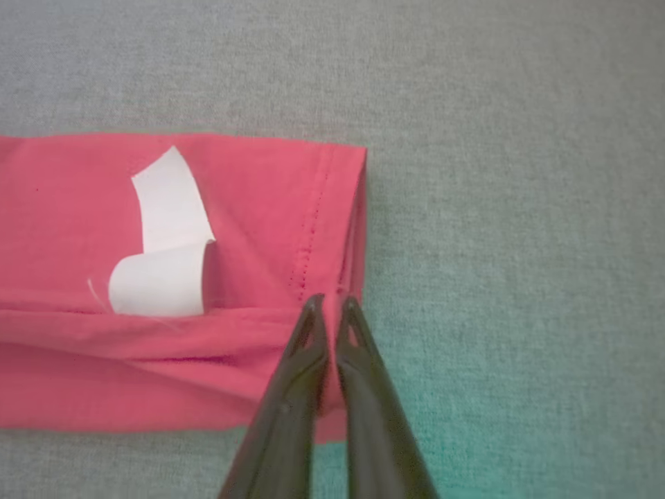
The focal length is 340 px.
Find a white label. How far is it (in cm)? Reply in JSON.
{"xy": [167, 243], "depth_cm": 12.5}
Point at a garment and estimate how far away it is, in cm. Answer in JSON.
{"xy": [22, 229], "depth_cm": 13.4}
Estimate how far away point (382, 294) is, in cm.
13.0
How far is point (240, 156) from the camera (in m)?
0.138
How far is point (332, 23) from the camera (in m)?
0.180
